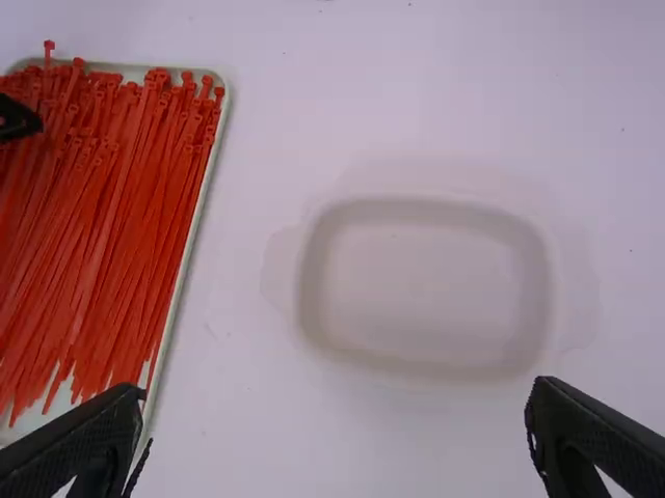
1. Side offset from my fingertips to the translucent white oblong plastic dish at <421, 285>? Tell me briefly.
Looks like 69 millimetres right.
2. how much further forward from the jaw tips to the translucent white oblong plastic dish at <421, 285>
Tell me briefly.
About 218 millimetres, forward only.
